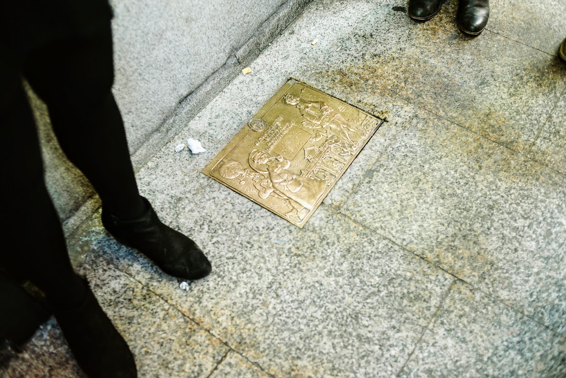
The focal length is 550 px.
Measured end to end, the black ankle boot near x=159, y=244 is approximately 250 mm.
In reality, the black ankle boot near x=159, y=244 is 75 mm wide.
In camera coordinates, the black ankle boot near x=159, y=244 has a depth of 1113 mm.
